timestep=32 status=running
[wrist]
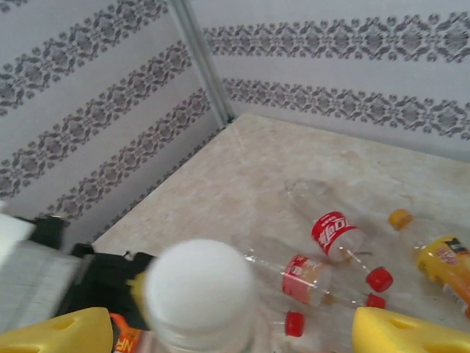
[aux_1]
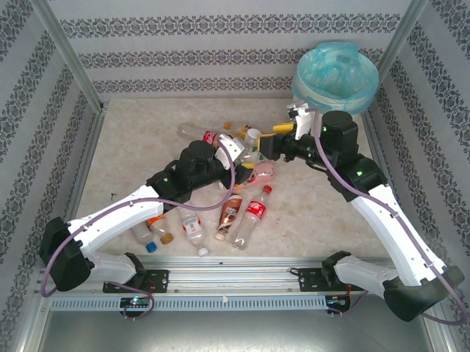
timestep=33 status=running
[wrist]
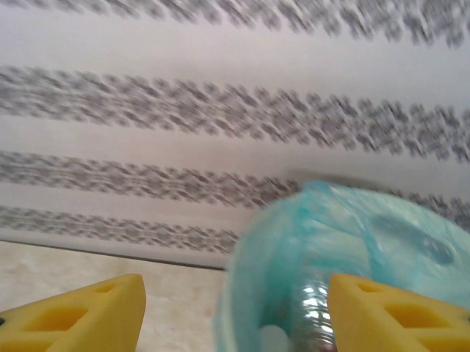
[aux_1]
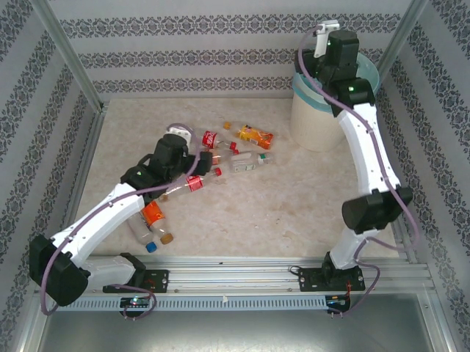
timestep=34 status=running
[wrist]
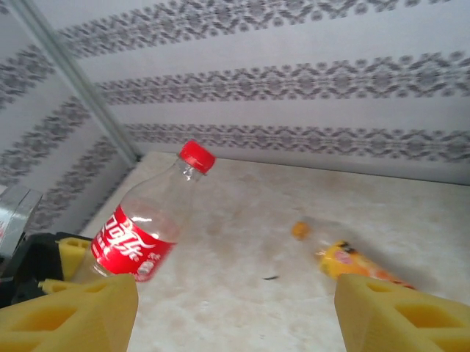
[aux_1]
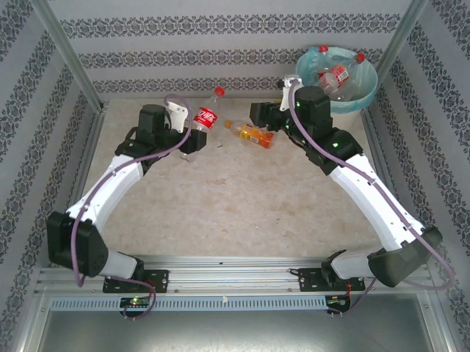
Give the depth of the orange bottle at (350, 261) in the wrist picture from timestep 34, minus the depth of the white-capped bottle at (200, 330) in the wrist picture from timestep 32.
30.7 centimetres.
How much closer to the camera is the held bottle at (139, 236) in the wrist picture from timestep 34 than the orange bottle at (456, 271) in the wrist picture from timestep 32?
15.3 centimetres.
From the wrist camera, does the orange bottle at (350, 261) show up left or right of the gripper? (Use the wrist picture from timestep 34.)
Right.
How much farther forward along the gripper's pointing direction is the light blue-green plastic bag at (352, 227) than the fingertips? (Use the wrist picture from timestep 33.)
20.5 centimetres.
